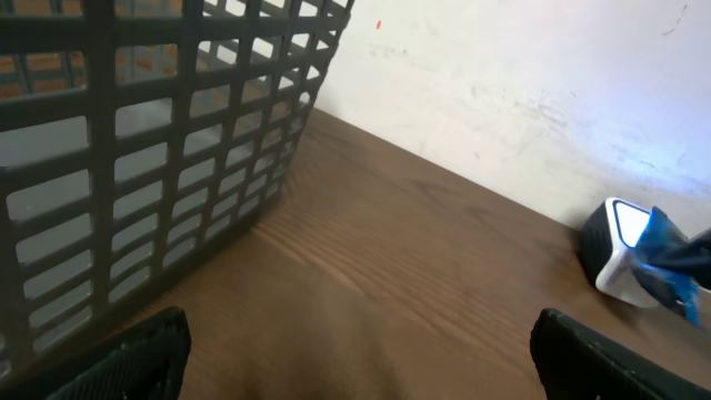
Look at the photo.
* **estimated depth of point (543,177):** 58 centimeters
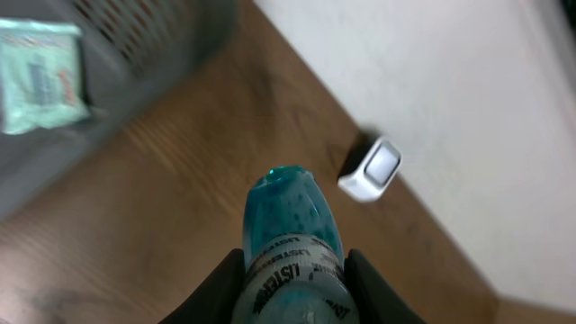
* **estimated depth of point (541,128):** 47 centimeters
